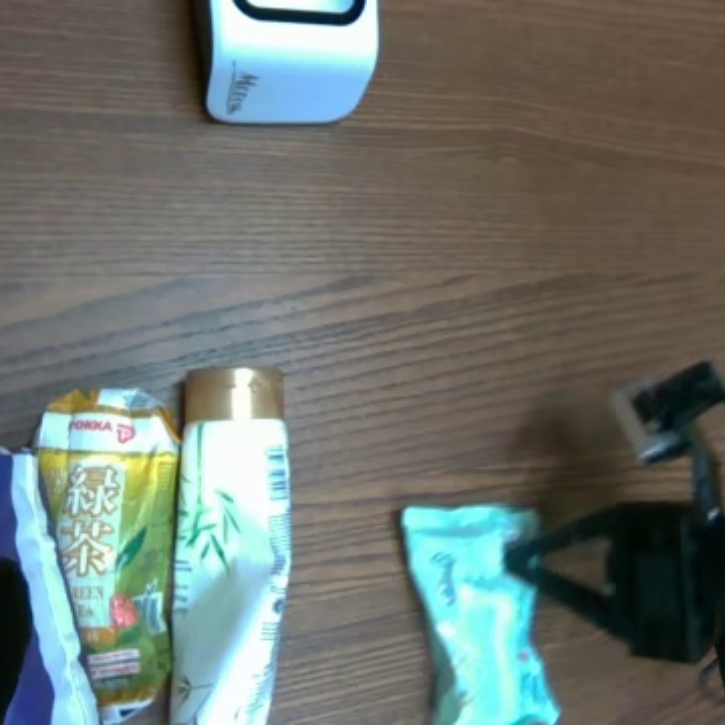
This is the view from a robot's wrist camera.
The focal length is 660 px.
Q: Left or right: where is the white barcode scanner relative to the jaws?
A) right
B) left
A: B) left
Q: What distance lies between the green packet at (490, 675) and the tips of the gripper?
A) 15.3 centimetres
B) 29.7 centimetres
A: B) 29.7 centimetres
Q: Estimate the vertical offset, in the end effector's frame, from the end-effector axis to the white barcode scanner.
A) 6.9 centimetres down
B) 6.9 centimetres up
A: B) 6.9 centimetres up
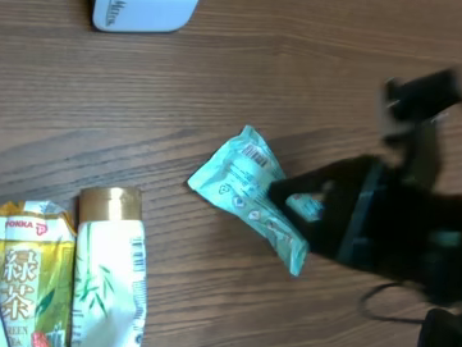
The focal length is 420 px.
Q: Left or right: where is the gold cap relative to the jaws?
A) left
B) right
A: A) left
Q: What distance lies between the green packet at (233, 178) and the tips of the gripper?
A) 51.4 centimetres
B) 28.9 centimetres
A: B) 28.9 centimetres
